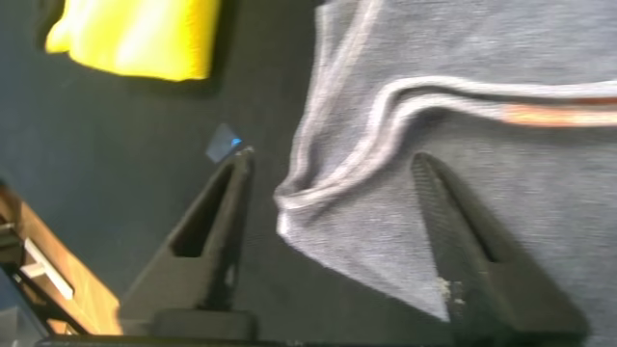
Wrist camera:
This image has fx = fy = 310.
Query: How far from the towel at pixel <318, 201> is the spot at <463, 203>?
Result: about 3.5 inches
Query: How far from the spot at <16, 116> is the spot at <35, 270>?
Result: about 79.8 inches
Query: How far from the spot at <506, 214> is the spot at <349, 268>?
Result: about 3.4 inches
Query: How far from the spot at <567, 242> is the spot at <74, 171>?
Result: about 16.4 inches
